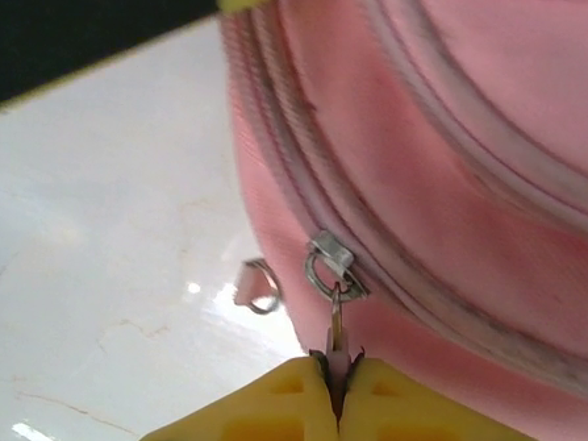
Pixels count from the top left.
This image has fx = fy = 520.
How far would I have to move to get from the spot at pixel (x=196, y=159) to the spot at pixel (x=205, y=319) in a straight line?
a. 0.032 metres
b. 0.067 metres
b
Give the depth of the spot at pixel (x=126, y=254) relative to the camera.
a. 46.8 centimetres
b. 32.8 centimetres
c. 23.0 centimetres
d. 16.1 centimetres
c
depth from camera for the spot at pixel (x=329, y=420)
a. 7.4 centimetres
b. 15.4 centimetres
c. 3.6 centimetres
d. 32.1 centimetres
a
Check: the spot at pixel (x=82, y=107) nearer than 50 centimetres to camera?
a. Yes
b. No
a
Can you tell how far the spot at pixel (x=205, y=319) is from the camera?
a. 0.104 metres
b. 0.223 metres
b
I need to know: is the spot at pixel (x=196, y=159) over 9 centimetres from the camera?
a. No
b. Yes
b
